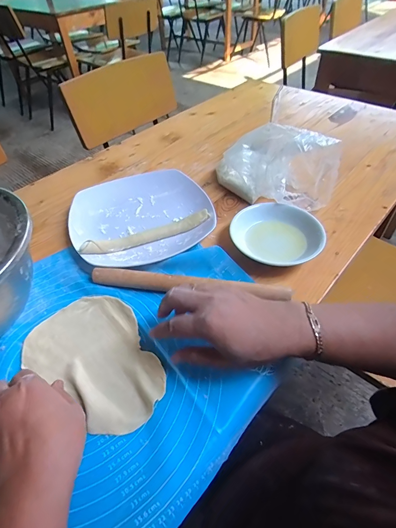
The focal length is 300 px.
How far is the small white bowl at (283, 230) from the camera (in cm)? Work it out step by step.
Opposite edges: (229, 227), (326, 241)
True span ≈ 15.1 cm
Span in pixels = √((326 - 229)² + (241 - 227)²) = 98 px
Distance from the camera = focal length × true span / span in pixels = 300 × 15.1 / 98 = 46.2 cm
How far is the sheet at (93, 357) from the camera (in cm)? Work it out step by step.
Opposite edges: (47, 318), (150, 418)
True span ≈ 17.2 cm
Span in pixels = √((150 - 47)² + (418 - 318)²) = 144 px
Distance from the camera = focal length × true span / span in pixels = 300 × 17.2 / 144 = 35.8 cm
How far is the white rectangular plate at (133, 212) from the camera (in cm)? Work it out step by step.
Opposite edges: (69, 239), (213, 204)
True span ≈ 25.5 cm
Span in pixels = √((213 - 69)² + (239 - 204)²) = 148 px
Distance from the camera = focal length × true span / span in pixels = 300 × 25.5 / 148 = 51.7 cm
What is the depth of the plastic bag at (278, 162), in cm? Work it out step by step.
Opposite edges: (216, 167), (339, 167)
True span ≈ 21.9 cm
Span in pixels = 339 - 216 = 123 px
Distance from the camera = focal length × true span / span in pixels = 300 × 21.9 / 123 = 53.4 cm
